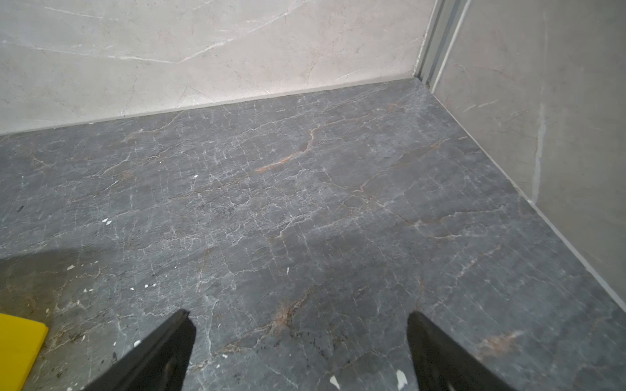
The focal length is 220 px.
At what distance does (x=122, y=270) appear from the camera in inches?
8.76

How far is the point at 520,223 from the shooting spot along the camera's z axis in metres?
0.221

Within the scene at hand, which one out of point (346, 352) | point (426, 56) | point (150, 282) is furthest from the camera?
point (426, 56)

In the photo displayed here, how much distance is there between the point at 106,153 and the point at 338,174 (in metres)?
0.350

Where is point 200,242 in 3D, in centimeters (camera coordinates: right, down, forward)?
(-10.8, 4.8, 23.5)

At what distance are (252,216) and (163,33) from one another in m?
0.318

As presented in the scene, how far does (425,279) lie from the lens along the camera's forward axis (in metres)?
0.196

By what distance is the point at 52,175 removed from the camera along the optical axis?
31.3 centimetres

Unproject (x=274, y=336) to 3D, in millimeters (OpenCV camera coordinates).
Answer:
(-21, 109, 179)

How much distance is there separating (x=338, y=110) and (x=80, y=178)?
38.7 centimetres

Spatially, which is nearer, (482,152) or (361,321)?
(361,321)

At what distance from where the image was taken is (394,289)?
0.193 meters

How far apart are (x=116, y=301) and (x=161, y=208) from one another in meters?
0.099

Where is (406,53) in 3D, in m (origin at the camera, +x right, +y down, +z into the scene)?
(0.192, -0.241, 0.400)

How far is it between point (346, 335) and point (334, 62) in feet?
1.310

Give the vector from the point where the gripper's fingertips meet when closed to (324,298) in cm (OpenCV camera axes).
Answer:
(2.2, 3.6, 9.9)

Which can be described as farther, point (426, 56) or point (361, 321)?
point (426, 56)

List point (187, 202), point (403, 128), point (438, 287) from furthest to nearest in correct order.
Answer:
point (403, 128)
point (187, 202)
point (438, 287)

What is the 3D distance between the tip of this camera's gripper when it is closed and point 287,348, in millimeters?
102

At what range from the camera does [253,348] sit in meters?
0.175

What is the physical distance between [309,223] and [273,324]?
0.095 m

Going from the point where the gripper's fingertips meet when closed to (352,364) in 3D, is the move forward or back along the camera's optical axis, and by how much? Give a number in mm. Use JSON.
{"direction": "forward", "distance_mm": 70}

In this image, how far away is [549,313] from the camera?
0.175 m

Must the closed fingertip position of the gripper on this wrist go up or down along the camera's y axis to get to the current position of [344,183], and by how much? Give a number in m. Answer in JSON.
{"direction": "up", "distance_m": 0.063}

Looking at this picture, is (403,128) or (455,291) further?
(403,128)

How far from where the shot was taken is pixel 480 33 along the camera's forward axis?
0.317 metres

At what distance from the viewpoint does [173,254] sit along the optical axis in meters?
0.229
